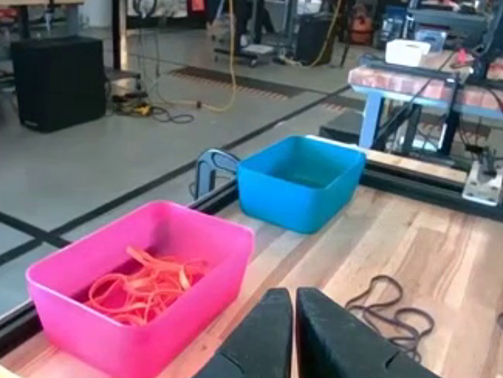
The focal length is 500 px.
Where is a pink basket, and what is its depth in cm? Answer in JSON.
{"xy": [129, 350], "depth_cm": 36.8}
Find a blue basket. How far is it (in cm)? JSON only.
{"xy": [280, 200], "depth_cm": 63.2}
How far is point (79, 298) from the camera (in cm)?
46.6
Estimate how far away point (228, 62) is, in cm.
571.9
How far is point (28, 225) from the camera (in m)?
2.319
